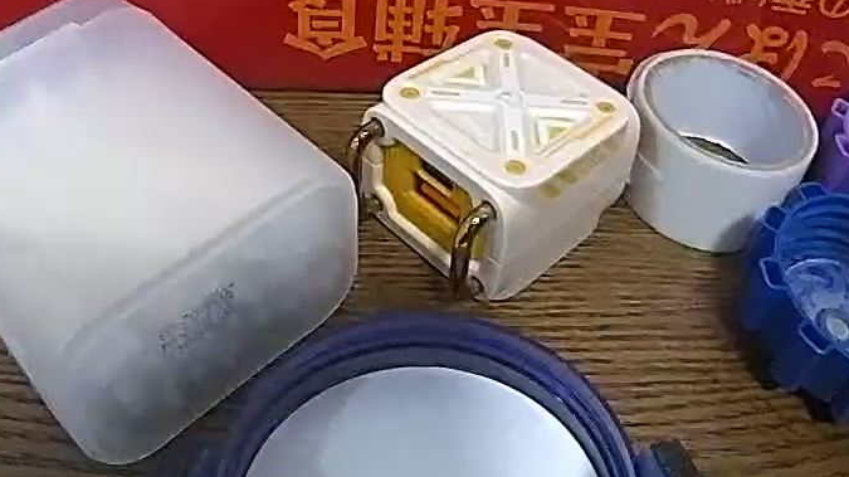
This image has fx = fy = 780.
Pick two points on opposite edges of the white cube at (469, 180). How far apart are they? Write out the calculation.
Physical size ≈ 5.1 cm
Edge pixels: (410, 248), (571, 63)
Size in the image = sqrt((571 - 410)^2 + (248 - 63)^2) = 245 px
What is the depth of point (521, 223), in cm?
13.6
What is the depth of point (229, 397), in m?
0.134
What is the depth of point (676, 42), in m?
0.176
